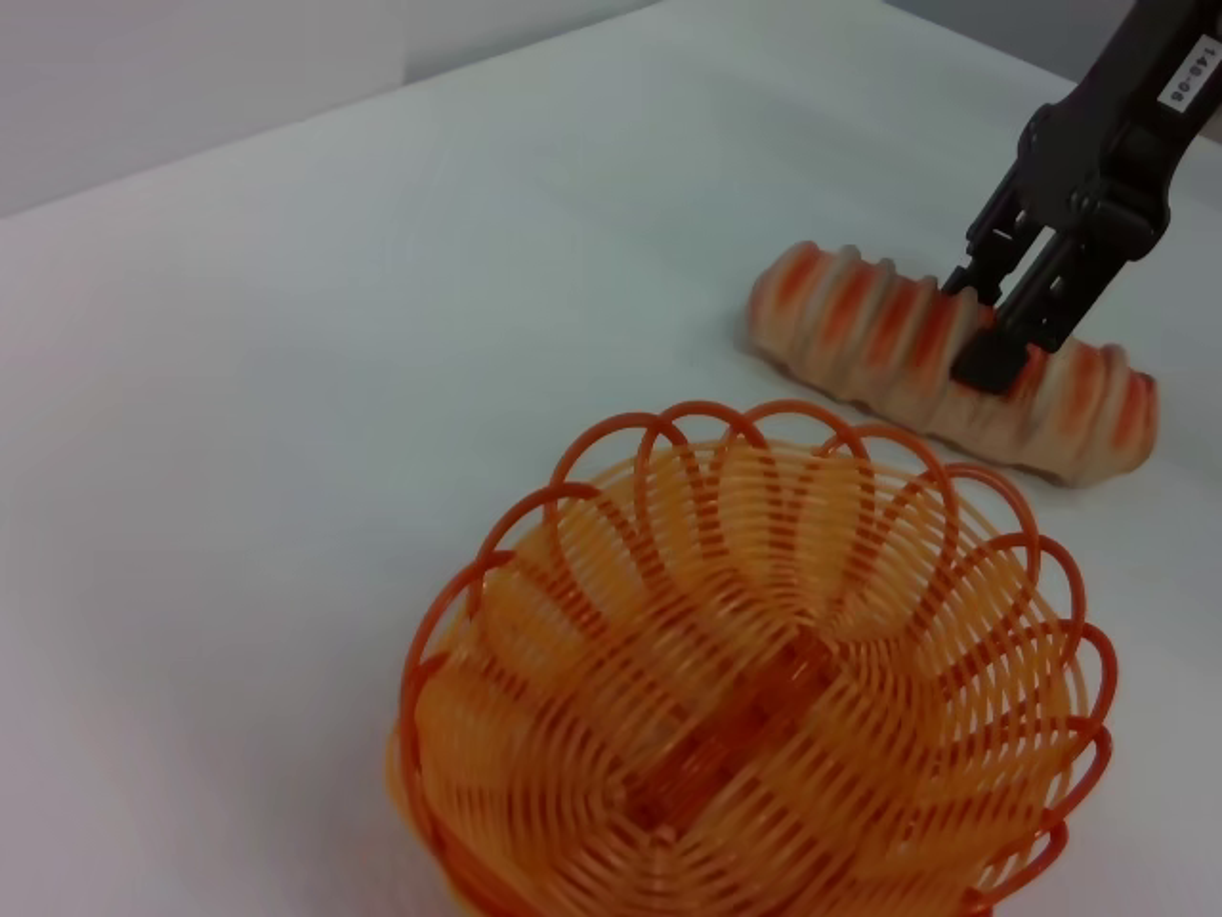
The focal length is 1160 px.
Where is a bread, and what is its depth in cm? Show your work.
Position in the image: (871, 335)
Opposite edges: (755, 290), (1153, 440)
Span in pixels = sqrt((1153 - 755)**2 + (440 - 290)**2) = 425 px
Physical span ~ 13.7 cm
Depth = focal length * physical span / span in pixels = 1160 * 13.7 / 425 = 37.4 cm
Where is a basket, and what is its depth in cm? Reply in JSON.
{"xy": [760, 679], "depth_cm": 28.5}
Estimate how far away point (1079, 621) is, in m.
0.275
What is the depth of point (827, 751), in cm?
27.3
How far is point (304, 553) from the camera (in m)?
0.300
